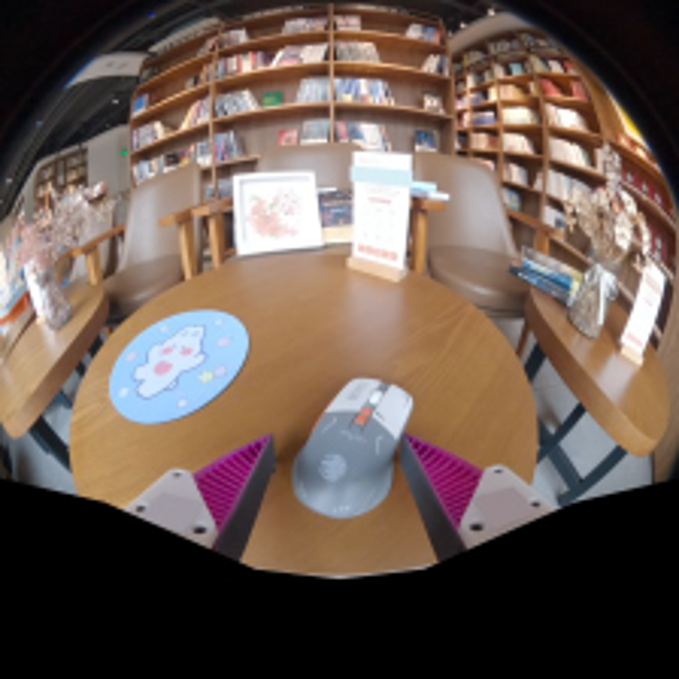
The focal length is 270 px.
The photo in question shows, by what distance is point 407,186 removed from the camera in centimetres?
34.8

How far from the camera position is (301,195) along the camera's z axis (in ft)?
2.653

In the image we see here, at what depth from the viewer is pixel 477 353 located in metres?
0.295

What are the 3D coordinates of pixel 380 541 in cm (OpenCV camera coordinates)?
(2.8, 13.9, 14.0)

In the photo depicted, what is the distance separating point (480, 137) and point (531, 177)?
99.6cm

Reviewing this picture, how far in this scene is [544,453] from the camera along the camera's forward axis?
1.255 feet

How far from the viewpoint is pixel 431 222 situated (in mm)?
950

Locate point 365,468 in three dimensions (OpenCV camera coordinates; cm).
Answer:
(1.6, 8.3, 15.6)

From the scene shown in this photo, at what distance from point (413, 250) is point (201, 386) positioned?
74.5 cm

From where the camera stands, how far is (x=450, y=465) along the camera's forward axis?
4.36 inches

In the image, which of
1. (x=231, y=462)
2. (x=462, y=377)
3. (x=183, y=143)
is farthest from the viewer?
(x=183, y=143)

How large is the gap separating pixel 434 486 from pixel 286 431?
5.78 inches

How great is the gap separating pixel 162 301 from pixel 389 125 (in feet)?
6.699

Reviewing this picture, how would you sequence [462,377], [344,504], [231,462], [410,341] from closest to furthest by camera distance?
[231,462], [344,504], [462,377], [410,341]

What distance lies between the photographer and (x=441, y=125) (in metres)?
1.462

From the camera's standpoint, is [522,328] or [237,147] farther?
[237,147]

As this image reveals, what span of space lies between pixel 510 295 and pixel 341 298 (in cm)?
56.1

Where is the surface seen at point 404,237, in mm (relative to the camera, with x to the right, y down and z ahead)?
(105, -163, 401)

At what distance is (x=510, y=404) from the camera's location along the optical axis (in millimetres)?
230

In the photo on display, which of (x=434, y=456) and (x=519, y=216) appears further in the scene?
(x=519, y=216)

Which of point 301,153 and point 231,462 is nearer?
point 231,462

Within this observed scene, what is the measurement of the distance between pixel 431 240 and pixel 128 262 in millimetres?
1379

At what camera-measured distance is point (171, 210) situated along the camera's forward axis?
89.4 cm
